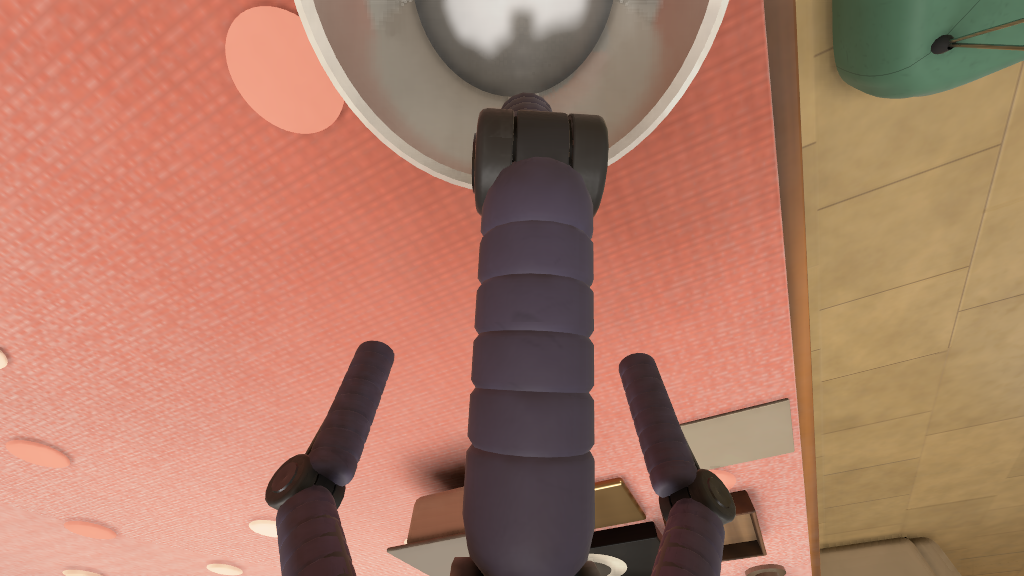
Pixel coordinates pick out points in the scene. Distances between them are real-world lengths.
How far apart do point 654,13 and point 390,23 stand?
8.0 centimetres

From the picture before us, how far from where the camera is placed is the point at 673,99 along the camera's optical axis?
91 millimetres

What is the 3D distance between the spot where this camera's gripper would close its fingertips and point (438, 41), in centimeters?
11.4

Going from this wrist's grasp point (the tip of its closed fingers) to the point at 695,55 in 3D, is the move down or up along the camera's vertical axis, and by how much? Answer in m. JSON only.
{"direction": "up", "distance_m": 0.055}

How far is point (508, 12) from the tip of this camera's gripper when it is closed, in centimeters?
11.5

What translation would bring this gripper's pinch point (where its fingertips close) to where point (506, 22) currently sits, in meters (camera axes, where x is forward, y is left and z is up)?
(0.026, 0.002, 0.110)

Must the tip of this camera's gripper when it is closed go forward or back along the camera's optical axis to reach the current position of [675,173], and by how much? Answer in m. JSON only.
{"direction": "forward", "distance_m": 0.069}

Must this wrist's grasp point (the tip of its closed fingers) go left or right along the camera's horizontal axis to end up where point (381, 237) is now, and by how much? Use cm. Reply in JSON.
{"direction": "left", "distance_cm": 7.5}

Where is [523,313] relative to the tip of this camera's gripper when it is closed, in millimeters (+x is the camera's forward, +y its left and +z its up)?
(-91, -1, 1)

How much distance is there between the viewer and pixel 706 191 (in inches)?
8.11

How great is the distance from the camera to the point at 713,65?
17.0 cm

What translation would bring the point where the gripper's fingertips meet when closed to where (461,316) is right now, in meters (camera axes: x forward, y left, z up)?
(0.131, 0.034, -0.015)

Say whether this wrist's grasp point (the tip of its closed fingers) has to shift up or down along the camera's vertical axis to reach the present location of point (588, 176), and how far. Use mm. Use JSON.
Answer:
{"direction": "up", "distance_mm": 17}

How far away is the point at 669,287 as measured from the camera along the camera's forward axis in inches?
9.65

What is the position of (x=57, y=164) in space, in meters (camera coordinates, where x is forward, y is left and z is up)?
(0.201, 0.234, 0.063)

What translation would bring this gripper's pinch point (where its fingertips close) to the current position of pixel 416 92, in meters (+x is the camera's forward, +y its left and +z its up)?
(-0.008, 0.030, 0.065)

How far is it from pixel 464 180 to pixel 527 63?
93mm

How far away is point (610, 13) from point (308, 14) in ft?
0.393

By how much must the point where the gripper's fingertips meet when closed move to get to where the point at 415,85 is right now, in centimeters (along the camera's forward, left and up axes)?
(-0.6, 3.1, 6.9)

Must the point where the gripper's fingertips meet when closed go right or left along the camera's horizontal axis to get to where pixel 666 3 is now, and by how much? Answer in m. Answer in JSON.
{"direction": "right", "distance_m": 0.040}
